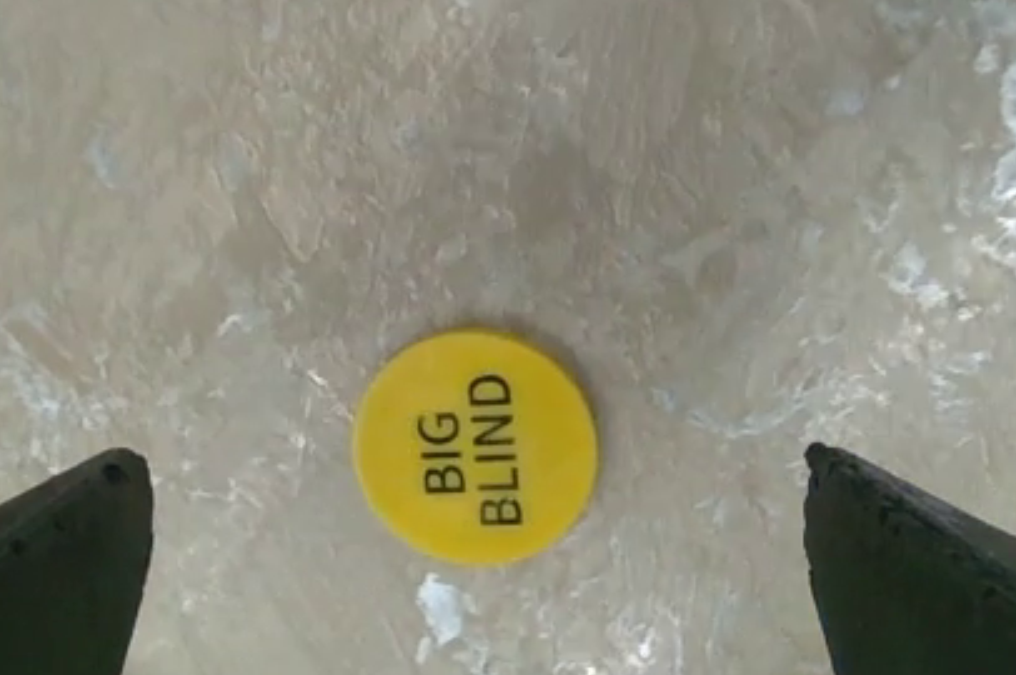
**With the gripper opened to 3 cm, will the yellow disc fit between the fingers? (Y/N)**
N

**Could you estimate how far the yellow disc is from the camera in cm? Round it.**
The yellow disc sits about 22 cm away.

